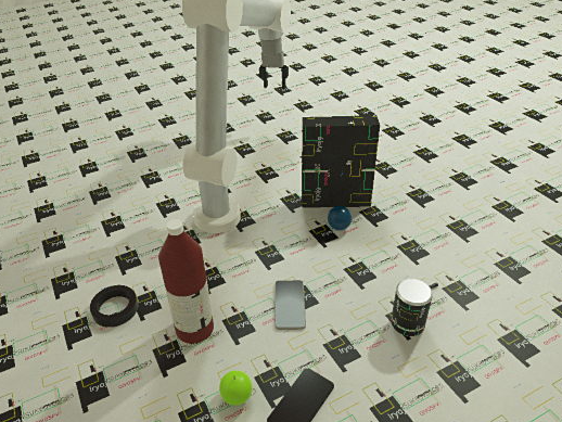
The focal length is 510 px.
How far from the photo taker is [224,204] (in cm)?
139.0

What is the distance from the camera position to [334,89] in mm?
2079

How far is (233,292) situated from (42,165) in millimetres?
902

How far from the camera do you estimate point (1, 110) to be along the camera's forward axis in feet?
6.62

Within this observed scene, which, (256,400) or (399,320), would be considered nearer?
(256,400)

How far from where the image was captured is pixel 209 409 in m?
1.01

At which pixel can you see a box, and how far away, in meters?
[339,161], 1.385 meters

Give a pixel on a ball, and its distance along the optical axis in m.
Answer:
(340, 218), 1.365 m

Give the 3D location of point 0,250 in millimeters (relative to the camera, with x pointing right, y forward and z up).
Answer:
(-773, 1371, -108)

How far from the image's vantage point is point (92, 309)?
3.849 ft

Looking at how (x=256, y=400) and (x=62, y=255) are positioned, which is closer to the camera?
(x=256, y=400)

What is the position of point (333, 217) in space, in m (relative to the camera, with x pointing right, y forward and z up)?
(0.140, 1.371, -0.017)

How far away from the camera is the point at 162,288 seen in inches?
49.40

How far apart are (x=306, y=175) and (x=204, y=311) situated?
1.680 feet

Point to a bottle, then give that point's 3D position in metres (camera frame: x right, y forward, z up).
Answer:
[186, 284], at (-0.189, 1.008, -0.147)

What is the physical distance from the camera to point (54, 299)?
1229mm

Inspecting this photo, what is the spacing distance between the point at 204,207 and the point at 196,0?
53.6 centimetres

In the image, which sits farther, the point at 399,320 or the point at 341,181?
the point at 341,181

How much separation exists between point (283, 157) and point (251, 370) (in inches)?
31.84

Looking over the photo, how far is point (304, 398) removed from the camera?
1014 millimetres
